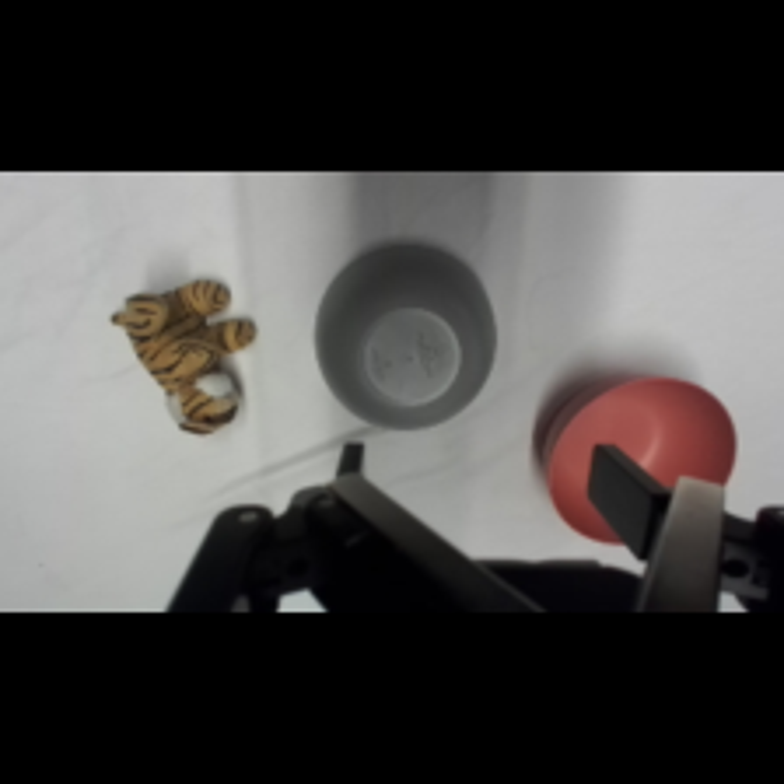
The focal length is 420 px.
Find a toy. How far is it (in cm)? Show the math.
Position in the image: (173, 337)
Opposite edges: (165, 294), (237, 409)
Span in the image = √((237 − 165)² + (409 − 294)²) = 136 px
Physical span ≈ 11.9 cm
Depth = focal length × physical span ÷ span in the image = 420 × 11.9 ÷ 136 = 36.8 cm
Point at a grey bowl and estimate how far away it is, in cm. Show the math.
Position in the image: (407, 334)
Opposite edges: (406, 246), (406, 428)
Span in the image = 428 − 246 = 182 px
Physical span ≈ 16.4 cm
Depth = focal length × physical span ÷ span in the image = 420 × 16.4 ÷ 182 = 37.8 cm
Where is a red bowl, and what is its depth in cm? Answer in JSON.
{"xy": [670, 428], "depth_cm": 44.7}
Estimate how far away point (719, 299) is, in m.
0.417
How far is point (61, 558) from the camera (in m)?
0.482
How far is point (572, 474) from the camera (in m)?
0.465
